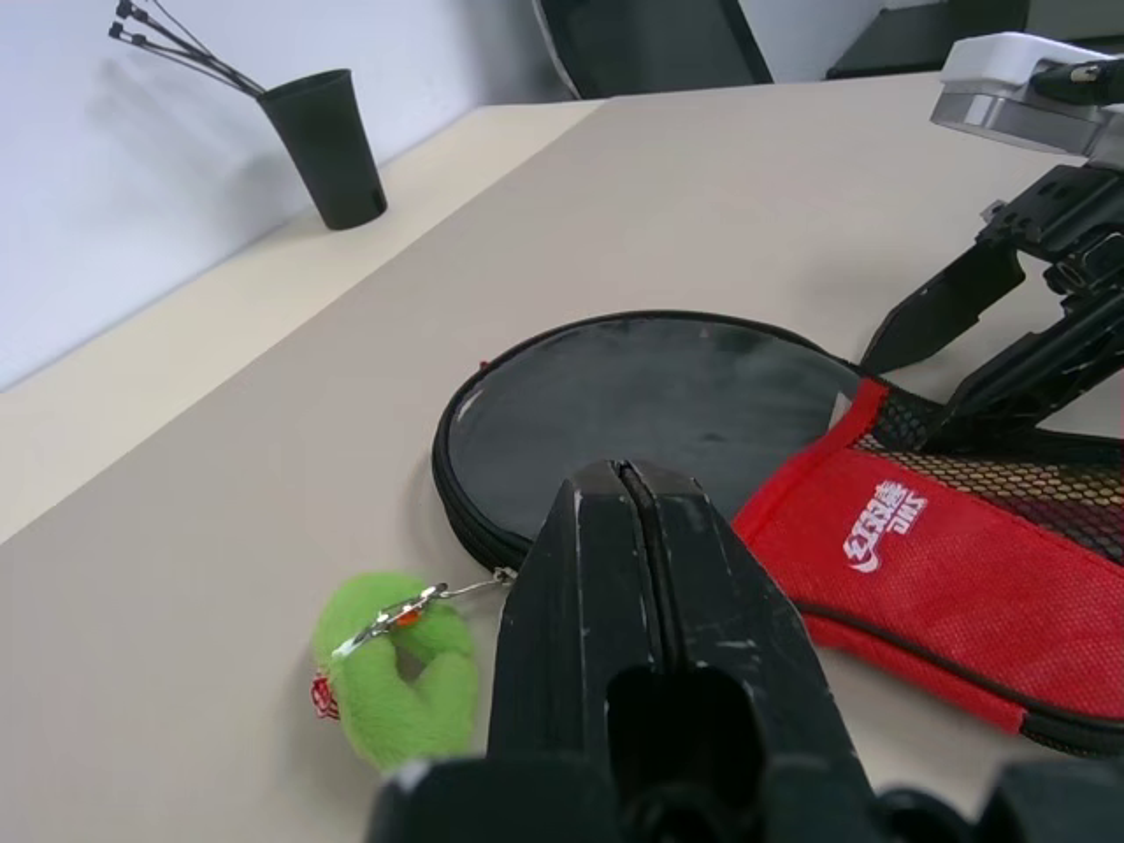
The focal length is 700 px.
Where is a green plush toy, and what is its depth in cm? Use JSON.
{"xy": [396, 720], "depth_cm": 19.9}
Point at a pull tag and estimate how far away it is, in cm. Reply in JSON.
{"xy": [399, 615], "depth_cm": 22.4}
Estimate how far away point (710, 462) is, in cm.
26.7
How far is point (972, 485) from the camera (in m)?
0.231
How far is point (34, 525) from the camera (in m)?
0.377
